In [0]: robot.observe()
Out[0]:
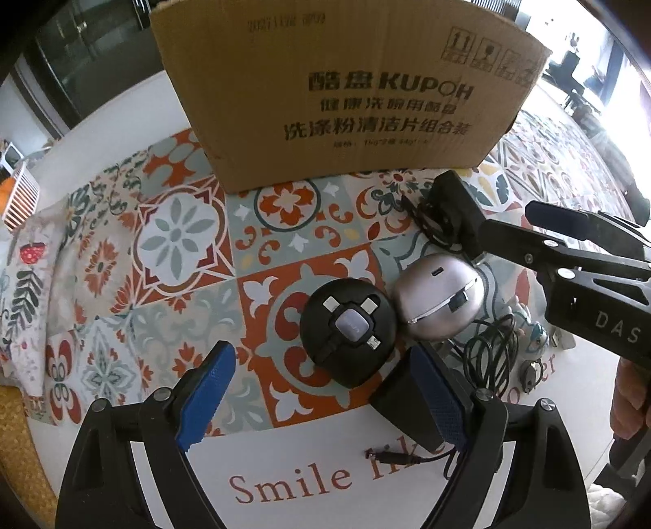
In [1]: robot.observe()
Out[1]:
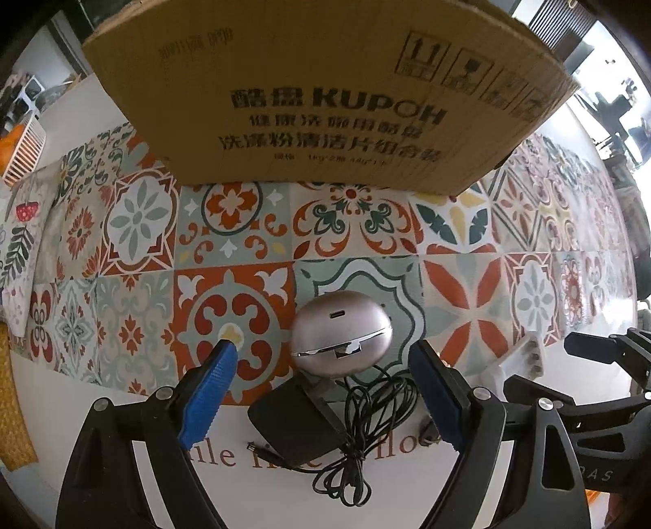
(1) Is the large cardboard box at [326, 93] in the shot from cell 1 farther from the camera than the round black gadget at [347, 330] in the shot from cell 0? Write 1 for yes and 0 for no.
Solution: 0
